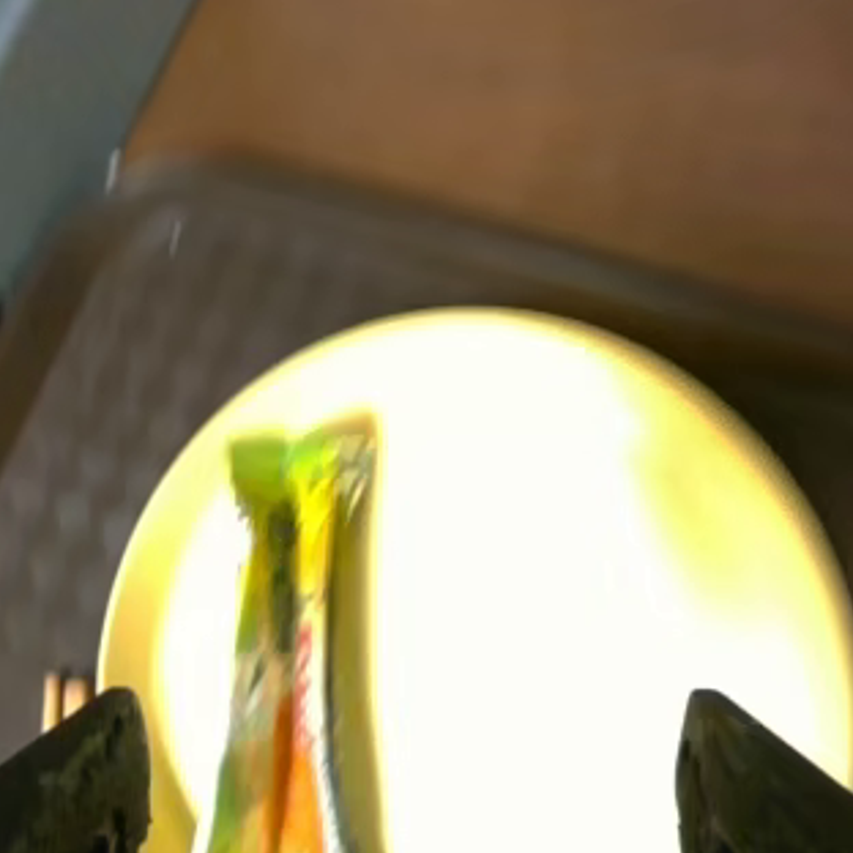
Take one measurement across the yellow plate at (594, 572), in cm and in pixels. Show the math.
Actual size ≈ 18.5 cm
Edge pixels: (105, 621), (851, 621)
Apparent size = 851 − 105 = 746 px
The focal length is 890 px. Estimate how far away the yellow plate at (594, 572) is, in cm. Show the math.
Depth = focal length × actual size / apparent size = 890 × 18.5 / 746 = 22.1 cm
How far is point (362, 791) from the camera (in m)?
0.23
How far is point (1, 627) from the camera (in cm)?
26.8
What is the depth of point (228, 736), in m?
0.23
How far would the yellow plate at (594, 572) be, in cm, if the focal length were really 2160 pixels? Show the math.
Depth = focal length × actual size / apparent size = 2160 × 18.5 / 746 = 53.6 cm
